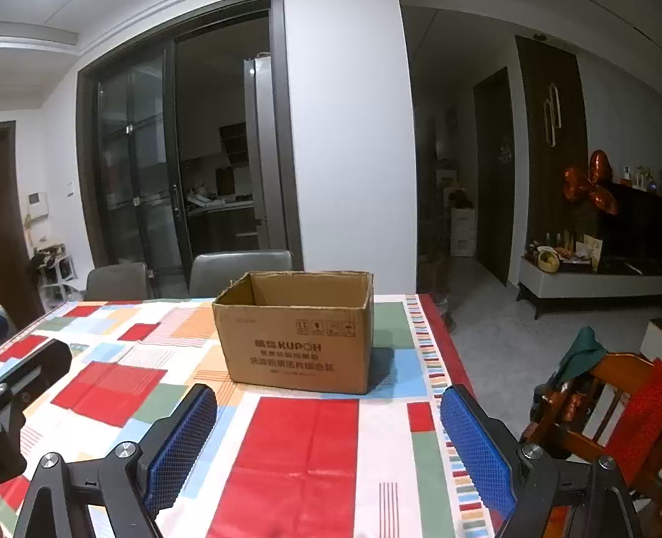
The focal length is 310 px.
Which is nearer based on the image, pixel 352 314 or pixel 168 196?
pixel 352 314

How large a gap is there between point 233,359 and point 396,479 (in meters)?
0.311

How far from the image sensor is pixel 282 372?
0.454 metres

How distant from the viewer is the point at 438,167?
3769 millimetres

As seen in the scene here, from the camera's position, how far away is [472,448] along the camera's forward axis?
80mm

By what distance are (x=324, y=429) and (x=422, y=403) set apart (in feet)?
0.502

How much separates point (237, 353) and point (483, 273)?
122.78 inches

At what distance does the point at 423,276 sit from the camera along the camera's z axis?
6.955ft

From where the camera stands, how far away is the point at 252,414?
41.4 cm

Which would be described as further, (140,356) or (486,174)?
(486,174)

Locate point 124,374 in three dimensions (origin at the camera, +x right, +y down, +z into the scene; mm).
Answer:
(-435, 209, 504)

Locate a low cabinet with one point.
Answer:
[592,280]

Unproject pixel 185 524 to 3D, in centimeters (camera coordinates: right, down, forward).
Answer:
(-16.7, 28.3, 22.4)

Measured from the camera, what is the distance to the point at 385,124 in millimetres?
1364

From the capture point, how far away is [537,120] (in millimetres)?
1831

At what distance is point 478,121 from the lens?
9.636ft

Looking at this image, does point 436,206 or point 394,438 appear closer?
point 394,438

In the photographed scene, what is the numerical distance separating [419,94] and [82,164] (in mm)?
3797
